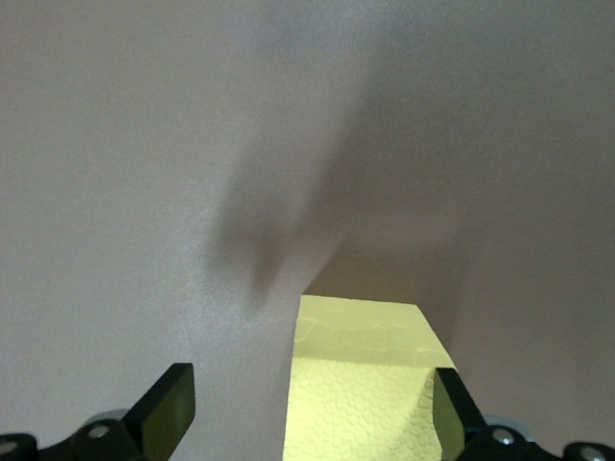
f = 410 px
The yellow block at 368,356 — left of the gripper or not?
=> No.
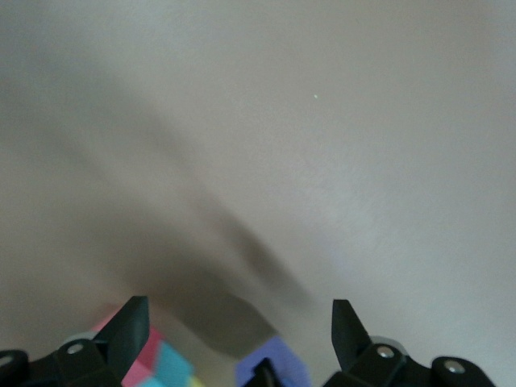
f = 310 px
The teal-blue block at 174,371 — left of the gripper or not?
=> Yes.
